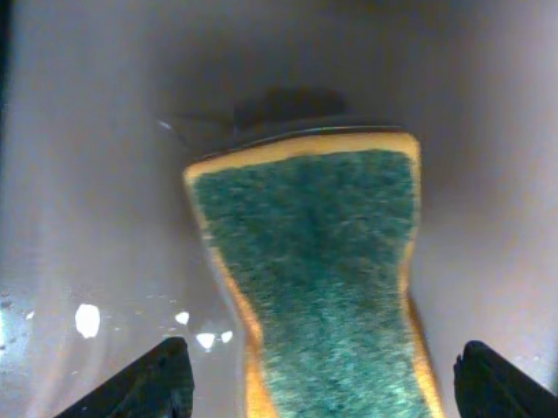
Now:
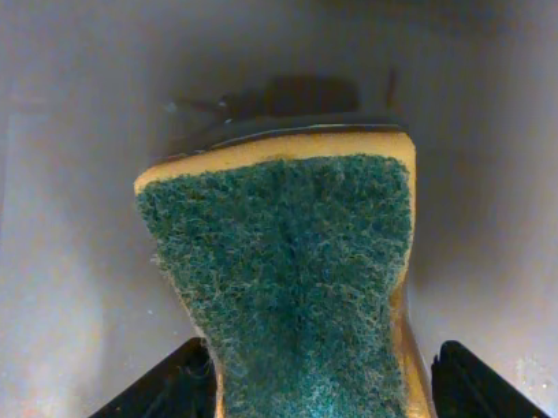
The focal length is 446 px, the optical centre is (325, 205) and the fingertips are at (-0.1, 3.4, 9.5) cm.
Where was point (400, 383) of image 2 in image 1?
[408, 340]
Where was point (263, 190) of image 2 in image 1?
[294, 180]
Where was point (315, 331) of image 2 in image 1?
[336, 299]
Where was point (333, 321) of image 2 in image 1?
[351, 290]
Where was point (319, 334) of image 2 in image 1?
[339, 301]
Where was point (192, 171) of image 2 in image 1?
[235, 164]
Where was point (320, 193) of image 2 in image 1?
[341, 182]
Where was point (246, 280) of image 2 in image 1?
[281, 255]
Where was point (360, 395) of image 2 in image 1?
[376, 351]
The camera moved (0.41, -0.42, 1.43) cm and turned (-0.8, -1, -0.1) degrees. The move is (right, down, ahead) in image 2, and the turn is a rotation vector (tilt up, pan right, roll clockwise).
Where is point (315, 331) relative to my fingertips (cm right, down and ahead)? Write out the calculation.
Same point in image 1: (336, 299)
Lens distortion: small
Without the rotation = (336, 299) rotated by (0.8, 1, 0.1) degrees = (344, 293)
Disparity in y = 293 - 331 = -38 px
Pixels from centre = 293 - 205 = 88 px
Depth = (focal length * move down - pixels from centre * move ahead) / disparity = (446 * (-0.42) - 88 * 1.43) / (-38) = (-187.32 - 125.84) / (-38) = -313.16 / (-38) = 8.2 cm
Right of the camera = (x - centre x) * depth / focal length = (315 - 325) * 8.2 / 446 = -0.2 cm
Down from the camera = (y - centre y) * depth / focal length = (331 - 205) * 8.2 / 446 = 2.3 cm
From the fingertips = (right, down, depth) - fingertips = (-0.2, 2.3, 8.2) - (-0.1, 3.4, 9.5) = (-0.1, -1.1, -1.3) cm
Between the fingers? maybe
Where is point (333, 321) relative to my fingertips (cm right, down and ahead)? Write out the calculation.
Same point in image 1: (351, 290)
Lens distortion: small
Without the rotation = (351, 290) rotated by (0.8, 1, 0.1) degrees = (359, 284)
Disparity in y = 284 - 321 = -37 px
Pixels from centre = 284 - 205 = 79 px
Depth = (focal length * move down - pixels from centre * move ahead) / disparity = (446 * (-0.42) - 79 * 1.43) / (-37) = (-187.32 - 112.97) / (-37) = -300.29 / (-37) = 8.1 cm
Right of the camera = (x - centre x) * depth / focal length = (333 - 325) * 8.1 / 446 = 0.1 cm
Down from the camera = (y - centre y) * depth / focal length = (321 - 205) * 8.1 / 446 = 2.1 cm
From the fingertips = (right, down, depth) - fingertips = (0.1, 2.1, 8.1) - (-0.1, 3.4, 9.5) = (0.2, -1.3, -1.4) cm
Between the fingers? maybe
